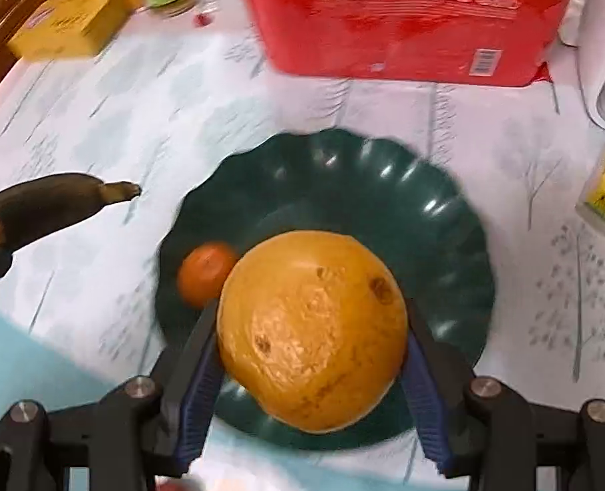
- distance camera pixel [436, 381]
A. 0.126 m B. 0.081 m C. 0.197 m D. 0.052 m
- B. 0.081 m
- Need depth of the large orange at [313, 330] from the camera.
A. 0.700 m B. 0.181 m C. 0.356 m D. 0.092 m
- D. 0.092 m
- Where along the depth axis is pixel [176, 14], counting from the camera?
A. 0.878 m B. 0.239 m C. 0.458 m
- C. 0.458 m
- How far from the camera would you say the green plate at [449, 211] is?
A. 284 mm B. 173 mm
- A. 284 mm
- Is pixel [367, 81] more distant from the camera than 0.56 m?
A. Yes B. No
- B. No
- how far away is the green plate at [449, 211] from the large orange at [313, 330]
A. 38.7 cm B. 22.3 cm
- B. 22.3 cm
